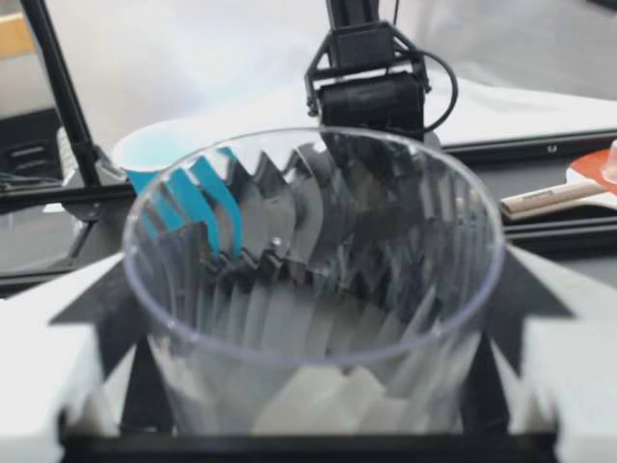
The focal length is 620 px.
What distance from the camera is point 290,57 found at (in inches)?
34.50

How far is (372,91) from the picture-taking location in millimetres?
503

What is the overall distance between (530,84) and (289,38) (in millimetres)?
339

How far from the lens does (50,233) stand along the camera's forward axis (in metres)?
0.671

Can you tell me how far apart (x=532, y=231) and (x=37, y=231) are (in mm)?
519

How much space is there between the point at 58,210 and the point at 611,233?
22.91 inches

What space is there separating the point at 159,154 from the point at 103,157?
14.8 centimetres

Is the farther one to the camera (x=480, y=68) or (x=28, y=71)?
(x=28, y=71)

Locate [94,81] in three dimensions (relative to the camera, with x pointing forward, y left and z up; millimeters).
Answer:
(868, 298, 225)

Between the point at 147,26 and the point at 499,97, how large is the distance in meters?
0.486

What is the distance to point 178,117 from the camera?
0.909 m

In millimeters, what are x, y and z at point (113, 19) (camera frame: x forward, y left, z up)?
(824, 259, 296)

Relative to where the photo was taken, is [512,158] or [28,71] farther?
[28,71]

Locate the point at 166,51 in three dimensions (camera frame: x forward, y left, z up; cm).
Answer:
(85.5, 19.4, 26.3)

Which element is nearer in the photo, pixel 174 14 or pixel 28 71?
pixel 174 14

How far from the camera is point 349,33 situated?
50.4cm

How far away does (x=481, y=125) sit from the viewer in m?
0.764

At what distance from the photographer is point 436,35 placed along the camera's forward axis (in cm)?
88.7

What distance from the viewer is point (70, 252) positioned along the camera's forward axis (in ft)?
2.097

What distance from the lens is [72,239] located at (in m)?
0.659

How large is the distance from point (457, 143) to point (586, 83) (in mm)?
227
